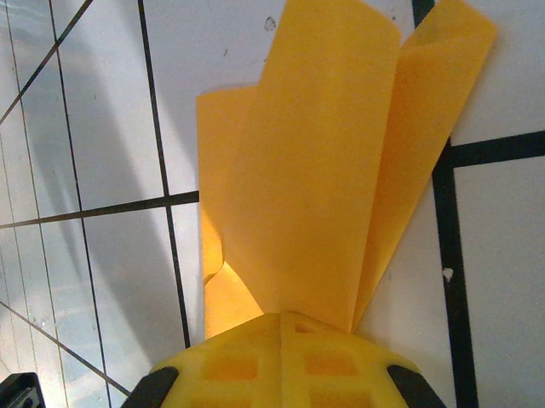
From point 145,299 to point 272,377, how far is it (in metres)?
0.111

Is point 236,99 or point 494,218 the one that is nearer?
point 494,218

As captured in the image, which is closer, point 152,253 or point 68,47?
point 152,253

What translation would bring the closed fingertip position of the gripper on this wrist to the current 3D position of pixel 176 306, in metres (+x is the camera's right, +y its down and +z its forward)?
(-0.041, 0.006, 0.042)

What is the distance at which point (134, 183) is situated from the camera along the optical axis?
5.82 inches

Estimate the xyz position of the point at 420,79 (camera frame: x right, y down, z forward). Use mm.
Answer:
(28, -24, 63)

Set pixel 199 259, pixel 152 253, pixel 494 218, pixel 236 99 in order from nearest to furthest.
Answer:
pixel 494 218, pixel 236 99, pixel 199 259, pixel 152 253

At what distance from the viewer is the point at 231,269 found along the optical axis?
107 millimetres

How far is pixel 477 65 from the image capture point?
57 mm

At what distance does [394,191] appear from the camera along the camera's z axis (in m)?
0.069

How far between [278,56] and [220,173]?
3.9cm

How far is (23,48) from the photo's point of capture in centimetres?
24.2

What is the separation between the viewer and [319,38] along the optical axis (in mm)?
73

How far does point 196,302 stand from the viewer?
12.5cm

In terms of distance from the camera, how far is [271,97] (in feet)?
0.279

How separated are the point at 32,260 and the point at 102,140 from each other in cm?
20.3

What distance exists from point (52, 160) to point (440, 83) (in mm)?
243

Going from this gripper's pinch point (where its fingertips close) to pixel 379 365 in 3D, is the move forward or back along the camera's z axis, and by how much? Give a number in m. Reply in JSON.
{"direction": "back", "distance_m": 0.030}

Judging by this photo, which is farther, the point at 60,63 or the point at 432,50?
the point at 60,63

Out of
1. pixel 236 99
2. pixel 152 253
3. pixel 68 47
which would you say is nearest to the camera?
pixel 236 99

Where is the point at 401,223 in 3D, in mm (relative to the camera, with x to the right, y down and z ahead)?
(27, 3, 69)

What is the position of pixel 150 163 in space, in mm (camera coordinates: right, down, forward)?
(-50, -18, 137)

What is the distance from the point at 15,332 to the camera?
1.307ft

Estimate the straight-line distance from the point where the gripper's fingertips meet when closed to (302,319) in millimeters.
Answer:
12

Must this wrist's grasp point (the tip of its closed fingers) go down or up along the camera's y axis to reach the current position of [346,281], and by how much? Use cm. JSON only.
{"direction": "up", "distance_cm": 1.7}

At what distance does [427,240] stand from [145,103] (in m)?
0.116

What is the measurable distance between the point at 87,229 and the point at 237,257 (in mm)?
134
